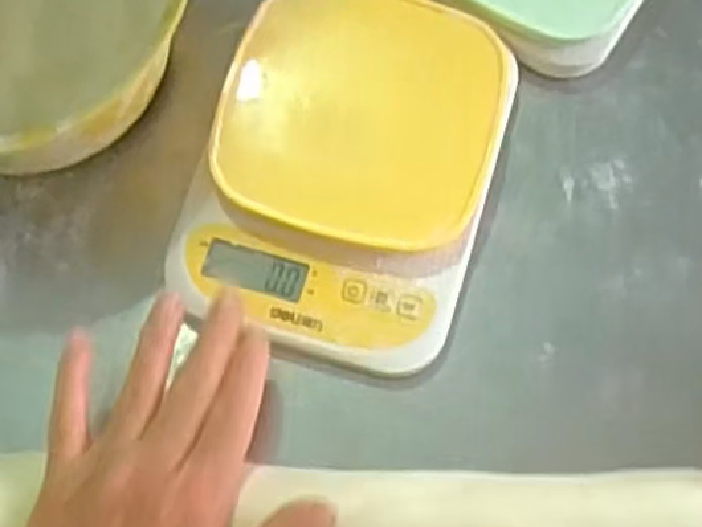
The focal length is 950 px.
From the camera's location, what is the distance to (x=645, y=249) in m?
0.504

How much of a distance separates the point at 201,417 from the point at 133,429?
0.031 m

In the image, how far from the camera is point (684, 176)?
515mm

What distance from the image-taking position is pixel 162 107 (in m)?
0.524

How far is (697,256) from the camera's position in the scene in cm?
50.1

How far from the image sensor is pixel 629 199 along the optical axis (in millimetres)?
514

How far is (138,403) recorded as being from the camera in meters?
0.431

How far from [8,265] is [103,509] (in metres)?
0.161

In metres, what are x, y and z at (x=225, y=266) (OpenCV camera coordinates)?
(-0.064, 0.002, 0.485)

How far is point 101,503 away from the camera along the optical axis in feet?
1.315

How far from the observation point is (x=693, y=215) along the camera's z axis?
1.671 ft

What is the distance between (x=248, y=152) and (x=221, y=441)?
154 mm

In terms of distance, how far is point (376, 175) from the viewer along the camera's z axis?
493 mm

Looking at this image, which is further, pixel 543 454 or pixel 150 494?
pixel 543 454

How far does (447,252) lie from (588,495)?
0.144m

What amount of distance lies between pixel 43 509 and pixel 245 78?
0.236m

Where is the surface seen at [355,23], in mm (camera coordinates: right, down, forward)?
(2, -129, 510)

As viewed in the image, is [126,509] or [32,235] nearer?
[126,509]

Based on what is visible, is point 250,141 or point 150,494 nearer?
point 150,494

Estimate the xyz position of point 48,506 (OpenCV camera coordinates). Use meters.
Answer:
(-0.131, 0.105, 0.408)

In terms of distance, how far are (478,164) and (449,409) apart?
4.96 inches
